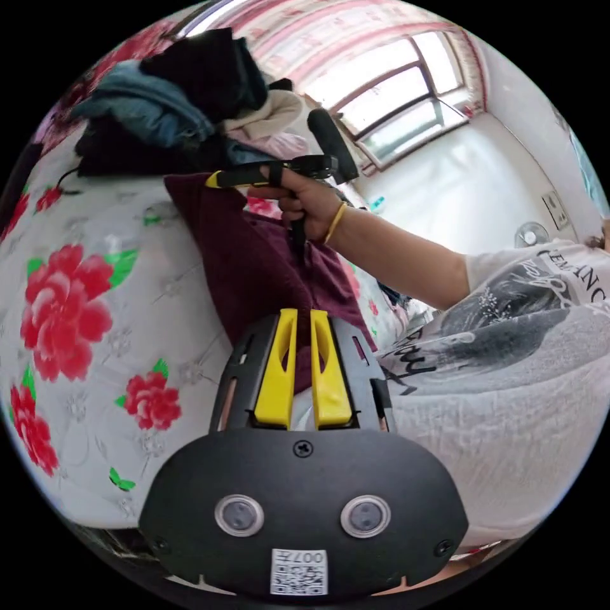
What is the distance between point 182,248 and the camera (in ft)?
1.496

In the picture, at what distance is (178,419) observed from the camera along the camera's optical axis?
296mm

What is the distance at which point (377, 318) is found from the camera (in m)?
1.195

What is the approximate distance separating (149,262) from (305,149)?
3.245 feet

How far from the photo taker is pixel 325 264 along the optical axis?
91.4 cm

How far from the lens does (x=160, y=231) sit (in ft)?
1.351

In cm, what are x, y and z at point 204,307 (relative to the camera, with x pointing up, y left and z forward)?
(1.1, 28.5, 45.3)

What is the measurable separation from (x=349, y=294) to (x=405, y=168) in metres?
3.715

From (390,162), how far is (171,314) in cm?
417.6

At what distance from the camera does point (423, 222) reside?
9.487 feet

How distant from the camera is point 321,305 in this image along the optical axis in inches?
30.48

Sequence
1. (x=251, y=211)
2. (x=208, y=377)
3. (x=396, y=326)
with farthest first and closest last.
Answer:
(x=396, y=326) → (x=251, y=211) → (x=208, y=377)

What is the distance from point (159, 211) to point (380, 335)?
51.03 inches

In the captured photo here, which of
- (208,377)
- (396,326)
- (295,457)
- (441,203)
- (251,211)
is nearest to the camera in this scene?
(295,457)

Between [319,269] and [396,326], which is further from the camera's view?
[396,326]

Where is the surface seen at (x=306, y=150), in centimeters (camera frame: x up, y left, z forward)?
(91.8, 0.6, 79.0)

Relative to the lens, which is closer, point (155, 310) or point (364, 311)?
point (155, 310)

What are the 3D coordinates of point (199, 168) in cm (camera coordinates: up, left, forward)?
(63.3, 48.4, 56.1)

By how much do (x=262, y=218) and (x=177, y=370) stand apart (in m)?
0.682

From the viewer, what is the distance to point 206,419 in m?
0.341

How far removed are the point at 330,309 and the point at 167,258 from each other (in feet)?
2.172

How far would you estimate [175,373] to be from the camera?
33.6 cm

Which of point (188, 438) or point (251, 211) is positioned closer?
point (188, 438)
